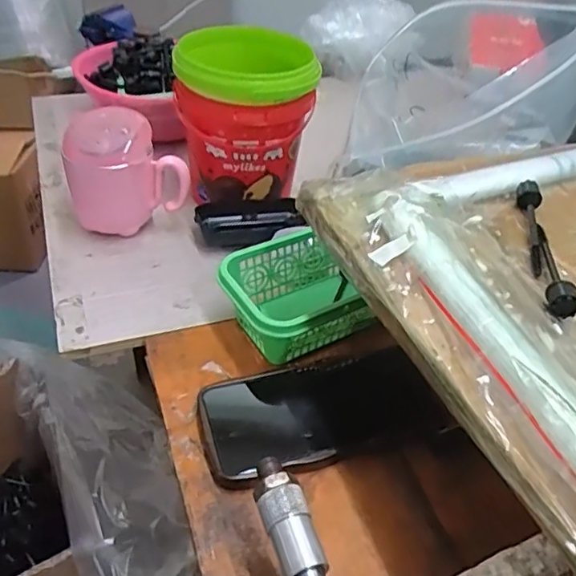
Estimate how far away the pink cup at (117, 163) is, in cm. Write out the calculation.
Endpoints: (123, 107), (123, 236)
Real size ≈ 12.1 cm
Size in pixels = 236 - 107 = 129 px
Focal length ≈ 570 px
Depth = focal length · real size / size in pixels = 570 · 12.1 / 129 = 53.5 cm
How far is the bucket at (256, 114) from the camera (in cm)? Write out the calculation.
Endpoints: (247, 25), (247, 199)
Real size ≈ 17.5 cm
Size in pixels = 199 - 25 = 174 px
Depth = focal length · real size / size in pixels = 570 · 17.5 / 174 = 57.3 cm
